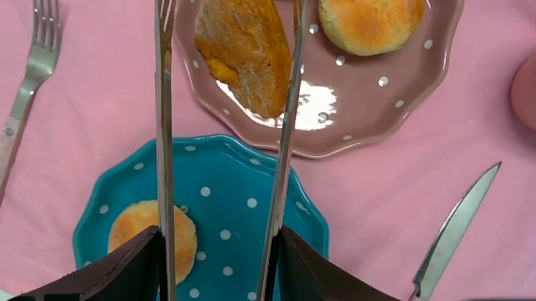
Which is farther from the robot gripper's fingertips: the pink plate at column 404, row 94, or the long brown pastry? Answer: the pink plate
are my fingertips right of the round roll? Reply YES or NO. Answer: NO
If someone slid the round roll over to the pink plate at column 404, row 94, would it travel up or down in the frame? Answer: down
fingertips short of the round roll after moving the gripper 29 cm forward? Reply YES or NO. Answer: NO
